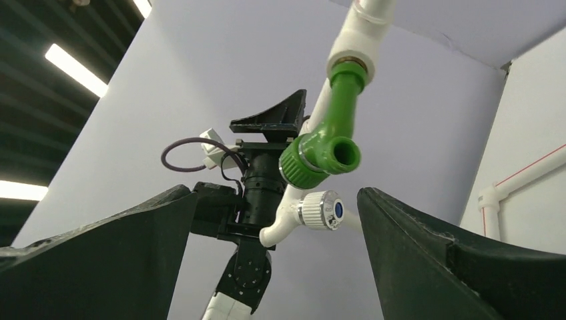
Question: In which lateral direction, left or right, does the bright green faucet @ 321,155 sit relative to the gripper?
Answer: right

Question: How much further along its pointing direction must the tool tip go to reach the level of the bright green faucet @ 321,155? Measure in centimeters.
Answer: 3

